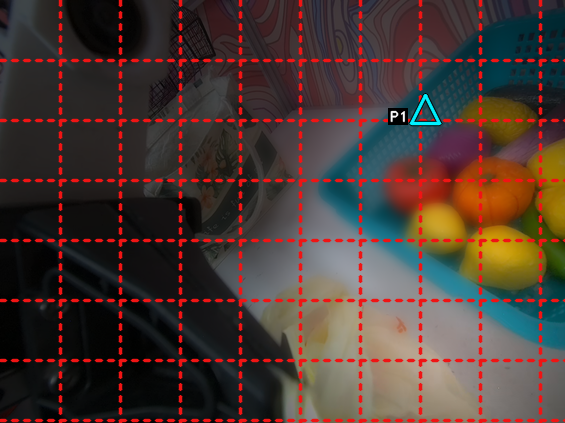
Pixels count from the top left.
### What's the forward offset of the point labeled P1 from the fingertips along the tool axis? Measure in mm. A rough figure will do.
around 310 millimetres

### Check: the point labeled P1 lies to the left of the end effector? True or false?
false

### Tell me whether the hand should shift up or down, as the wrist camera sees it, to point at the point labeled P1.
up

